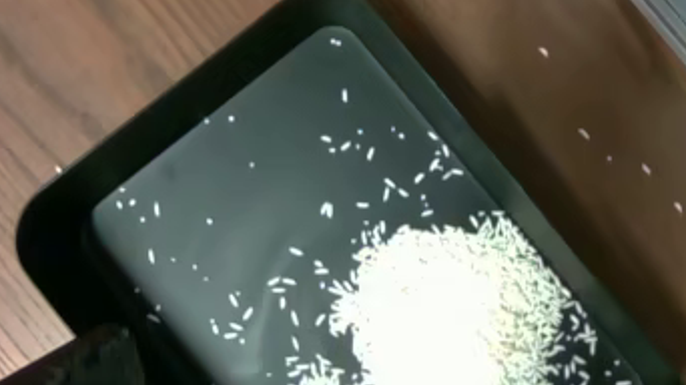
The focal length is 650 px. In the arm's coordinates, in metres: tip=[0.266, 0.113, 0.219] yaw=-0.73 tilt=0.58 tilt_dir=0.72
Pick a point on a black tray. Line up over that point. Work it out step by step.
Black tray: pixel (197, 157)
Going straight down, the gripper lands at: (388, 246)
Offset right in the picture ≈ -0.095 m
Offset up in the picture ≈ 0.043 m
Picture right, in the arm's axes = (cos(yaw), sin(yaw)) = (cos(-0.73), sin(-0.73)) = (0.745, -0.667)
Picture up, in the arm's axes = (-sin(yaw), cos(yaw)) = (0.667, 0.745)
Move = offset right * picture right + offset up * picture up = -0.095 * (0.745, -0.667) + 0.043 * (0.667, 0.745) = (-0.042, 0.095) m
New position = tip + move = (0.266, 0.113) + (-0.042, 0.095) = (0.224, 0.208) m
Length of the move = sqrt((-0.042)^2 + 0.095^2) = 0.104 m
Lined up before the move (within 0.02 m)? 0.104 >= 0.02, so no
